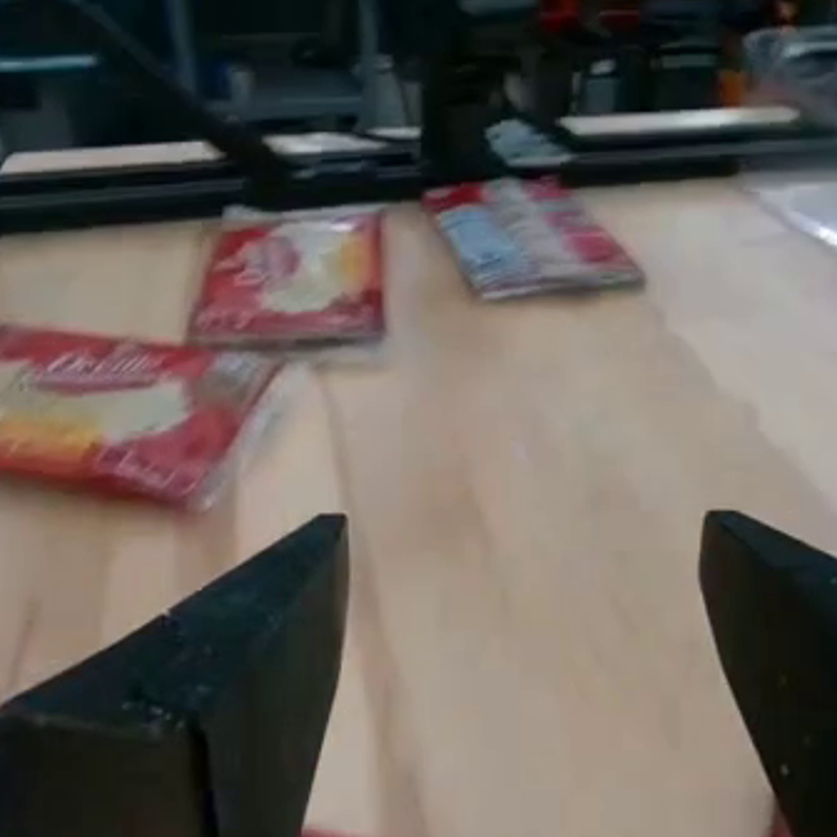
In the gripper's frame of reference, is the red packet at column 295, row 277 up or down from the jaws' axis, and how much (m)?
down 0.037 metres

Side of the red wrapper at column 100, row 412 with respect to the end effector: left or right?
left

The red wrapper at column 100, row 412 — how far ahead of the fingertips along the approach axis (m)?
around 0.225 metres

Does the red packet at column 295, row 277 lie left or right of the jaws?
left

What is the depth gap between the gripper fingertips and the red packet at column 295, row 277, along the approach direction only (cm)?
around 35.4 centimetres

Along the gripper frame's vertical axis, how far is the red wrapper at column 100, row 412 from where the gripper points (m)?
down 0.068 metres

